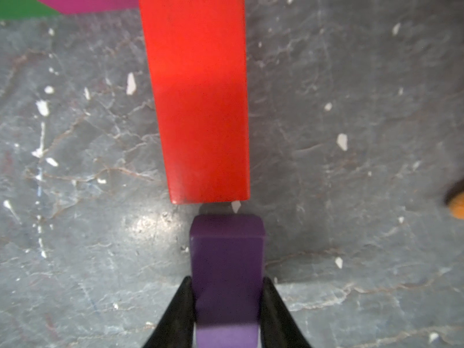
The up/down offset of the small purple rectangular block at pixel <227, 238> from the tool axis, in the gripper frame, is 34 mm up.
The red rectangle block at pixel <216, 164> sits 61 mm from the gripper's fingertips.
